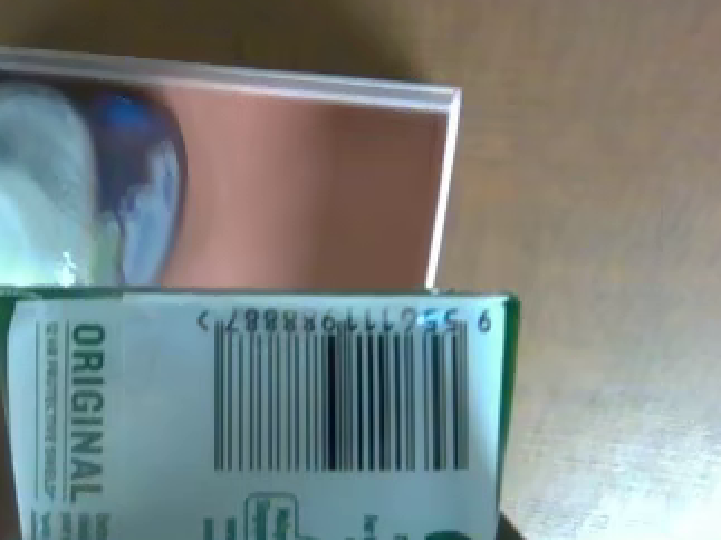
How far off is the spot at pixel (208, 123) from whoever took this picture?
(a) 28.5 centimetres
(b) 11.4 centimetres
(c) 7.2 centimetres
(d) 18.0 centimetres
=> (a) 28.5 centimetres
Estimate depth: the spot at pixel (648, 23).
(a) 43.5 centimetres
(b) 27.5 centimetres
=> (b) 27.5 centimetres
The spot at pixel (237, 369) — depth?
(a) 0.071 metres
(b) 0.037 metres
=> (a) 0.071 metres
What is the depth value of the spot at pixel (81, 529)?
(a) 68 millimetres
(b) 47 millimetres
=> (a) 68 millimetres
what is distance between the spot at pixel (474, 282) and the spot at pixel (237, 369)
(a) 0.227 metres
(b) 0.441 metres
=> (a) 0.227 metres
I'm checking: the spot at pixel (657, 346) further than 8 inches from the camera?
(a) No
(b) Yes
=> (b) Yes
